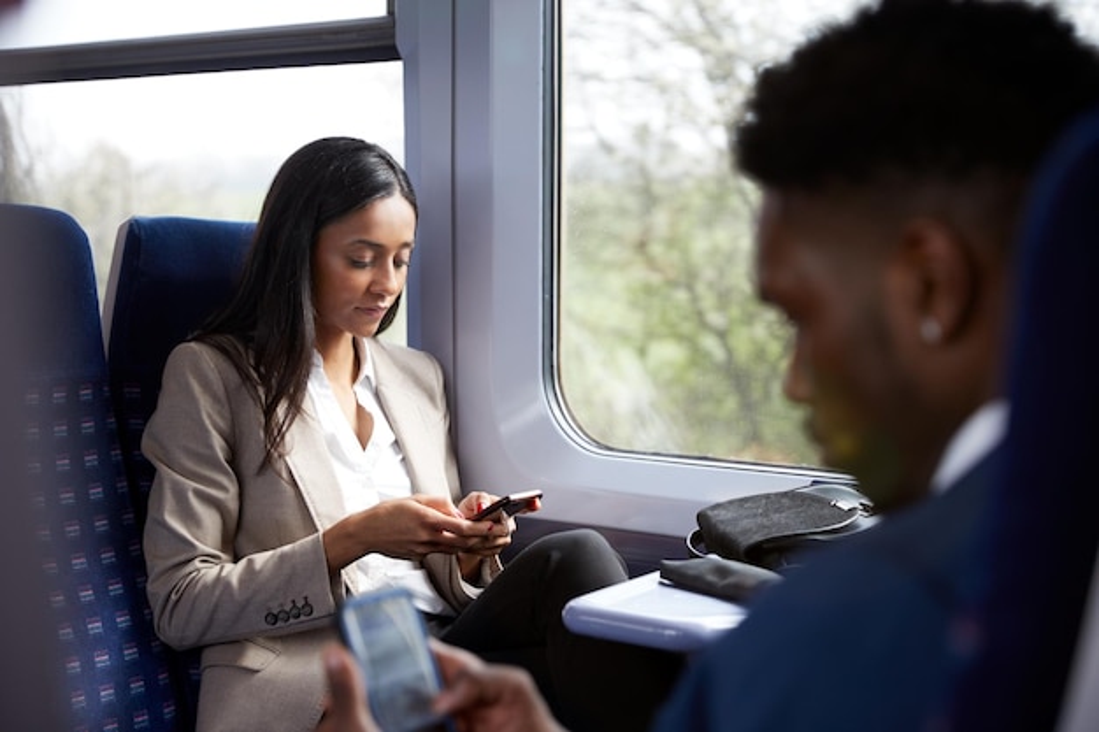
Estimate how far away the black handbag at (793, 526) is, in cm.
217.2
